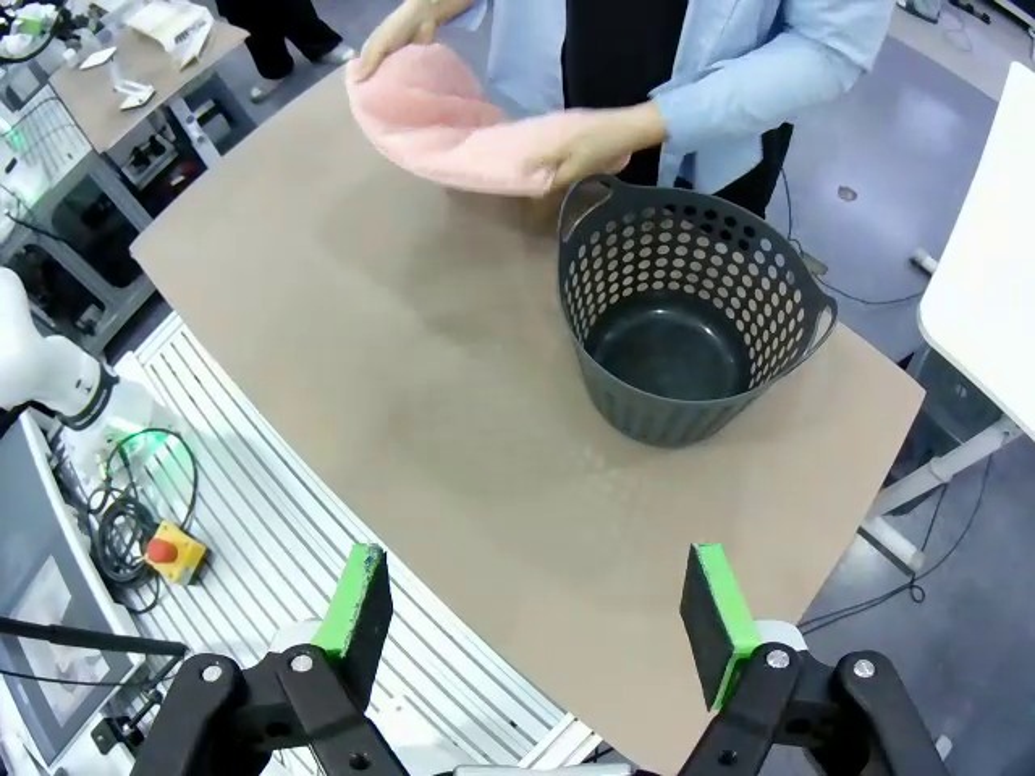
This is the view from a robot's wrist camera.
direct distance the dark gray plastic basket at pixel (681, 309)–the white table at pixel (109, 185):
71.1 in
